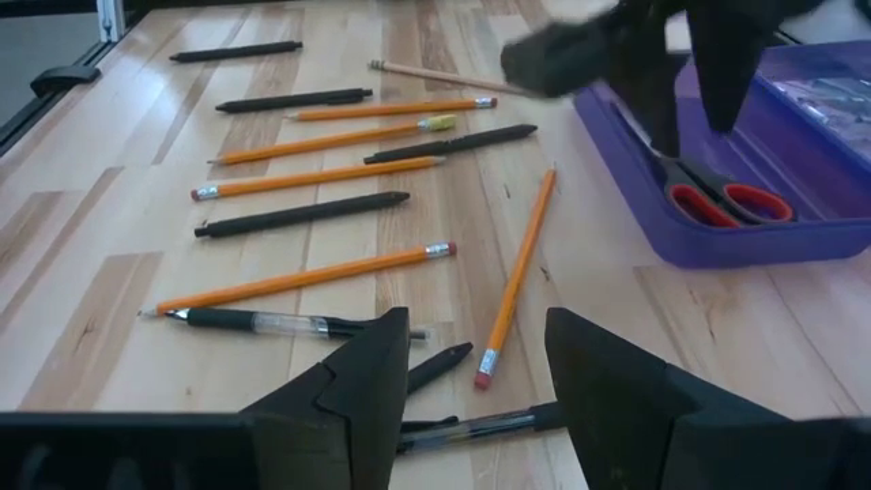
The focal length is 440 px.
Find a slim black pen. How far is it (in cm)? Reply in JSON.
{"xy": [376, 202], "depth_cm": 30.4}
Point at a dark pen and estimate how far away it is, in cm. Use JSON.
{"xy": [188, 56], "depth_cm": 48.0}
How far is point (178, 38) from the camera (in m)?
0.526
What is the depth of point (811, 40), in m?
0.448
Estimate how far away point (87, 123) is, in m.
0.397
